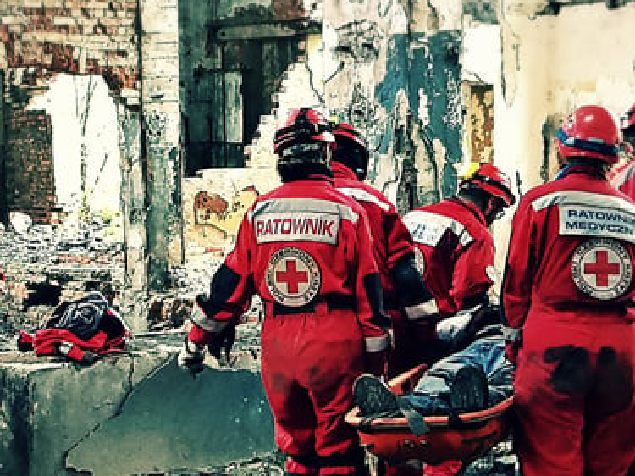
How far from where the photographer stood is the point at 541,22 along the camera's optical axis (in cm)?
1015

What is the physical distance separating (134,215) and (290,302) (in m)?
8.18

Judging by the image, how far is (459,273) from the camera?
5.55 meters

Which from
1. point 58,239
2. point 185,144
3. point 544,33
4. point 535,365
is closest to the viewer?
point 535,365

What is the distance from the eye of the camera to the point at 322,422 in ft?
14.4

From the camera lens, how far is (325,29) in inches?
322

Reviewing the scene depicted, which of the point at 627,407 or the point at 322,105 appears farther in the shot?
the point at 322,105

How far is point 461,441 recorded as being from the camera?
4094 millimetres

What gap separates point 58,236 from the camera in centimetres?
1429

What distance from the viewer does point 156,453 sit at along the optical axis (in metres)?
6.32

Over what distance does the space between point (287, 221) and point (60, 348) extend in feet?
7.78

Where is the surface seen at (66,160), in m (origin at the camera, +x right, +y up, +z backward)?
(-3.53, 1.10, -15.74)

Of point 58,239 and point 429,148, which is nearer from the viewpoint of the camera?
point 429,148

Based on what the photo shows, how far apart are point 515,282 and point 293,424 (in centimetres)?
103

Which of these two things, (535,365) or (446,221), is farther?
(446,221)

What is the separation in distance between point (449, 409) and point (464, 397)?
82 millimetres

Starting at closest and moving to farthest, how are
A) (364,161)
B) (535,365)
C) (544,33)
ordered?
1. (535,365)
2. (364,161)
3. (544,33)

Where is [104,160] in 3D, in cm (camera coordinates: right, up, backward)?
(-297, 108, -1557)

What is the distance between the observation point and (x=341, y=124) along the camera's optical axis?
5.26 metres

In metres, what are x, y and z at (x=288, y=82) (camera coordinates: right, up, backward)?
(-0.42, 2.20, -16.12)

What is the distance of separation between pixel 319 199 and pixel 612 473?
1.57m

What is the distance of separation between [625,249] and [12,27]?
8.44 metres

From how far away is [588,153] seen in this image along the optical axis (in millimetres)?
4388
